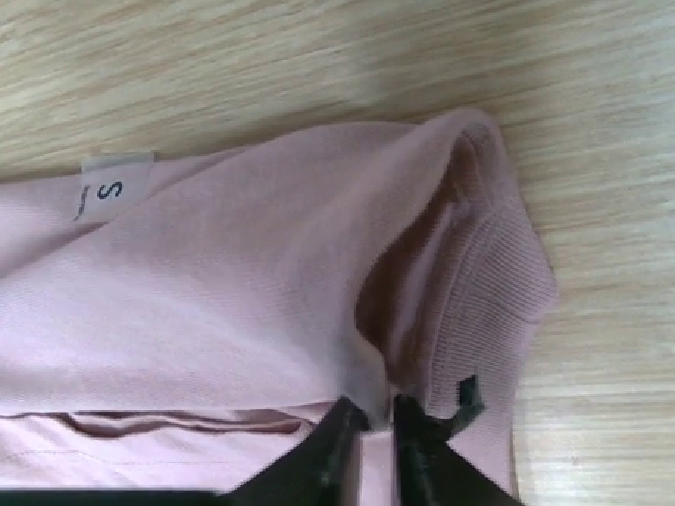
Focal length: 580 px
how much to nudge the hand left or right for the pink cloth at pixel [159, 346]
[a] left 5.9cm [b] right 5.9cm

[a]

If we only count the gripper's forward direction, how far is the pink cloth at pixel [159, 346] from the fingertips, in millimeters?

16mm.

